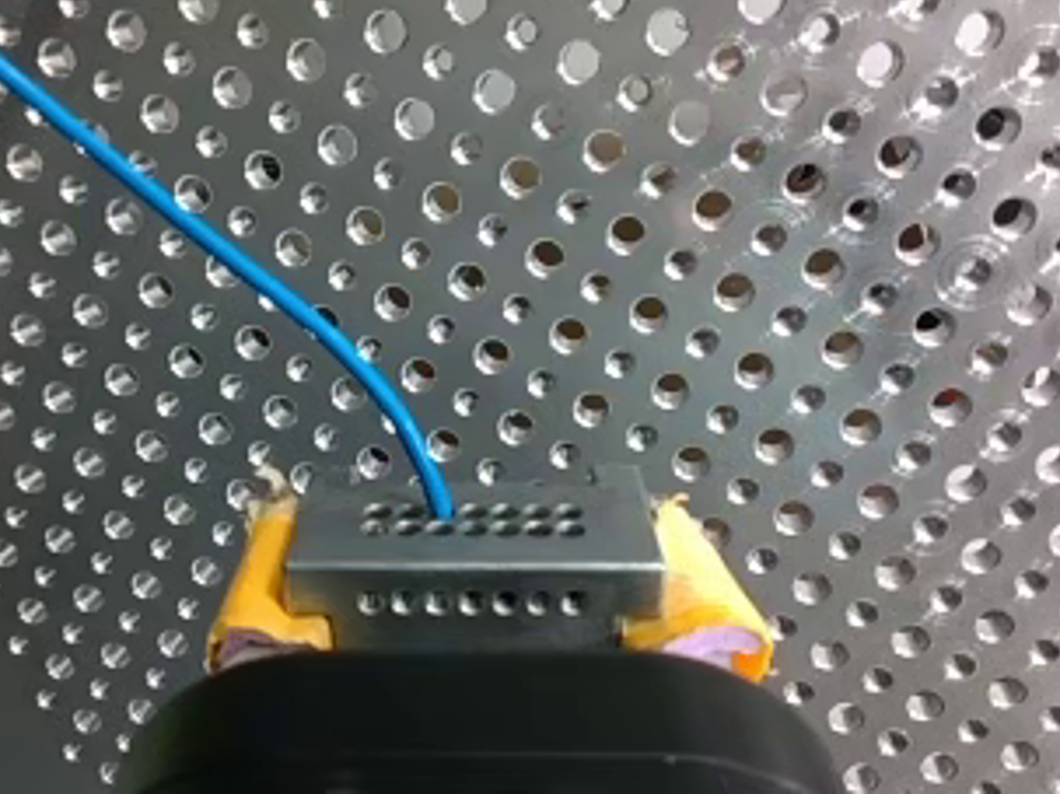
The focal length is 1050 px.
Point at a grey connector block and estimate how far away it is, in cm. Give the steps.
Pixel: (519, 575)
Opposite edges: (287, 575), (660, 554)
Size in the image = √((660 - 287)² + (575 - 554)²) = 374 px
True size ≈ 4.0 cm
Distance = focal length · true size / size in the image = 1050 · 4.0 / 374 = 11.2 cm
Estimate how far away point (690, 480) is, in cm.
26.5
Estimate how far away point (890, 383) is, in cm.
24.9
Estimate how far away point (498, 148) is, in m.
0.245
